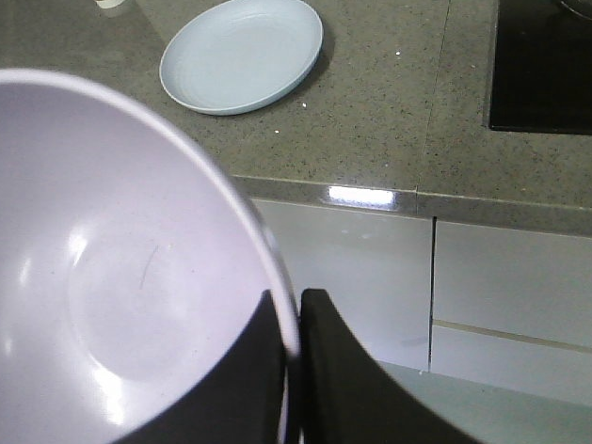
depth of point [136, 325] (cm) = 15.8
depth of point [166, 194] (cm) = 14.2
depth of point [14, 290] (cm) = 15.9
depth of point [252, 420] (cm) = 6.4
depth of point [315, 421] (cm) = 7.8
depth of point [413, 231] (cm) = 54.0
